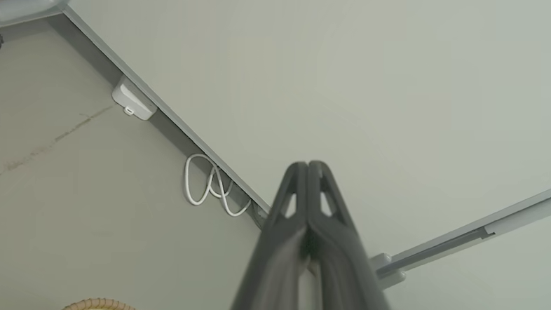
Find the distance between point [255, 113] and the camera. 76.6 cm
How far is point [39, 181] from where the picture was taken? 59.2 cm
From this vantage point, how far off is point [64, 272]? 55.2 cm
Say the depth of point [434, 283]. 94.1 cm
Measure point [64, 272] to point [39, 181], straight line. 15.4 cm
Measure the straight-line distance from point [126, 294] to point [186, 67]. 44.3 cm
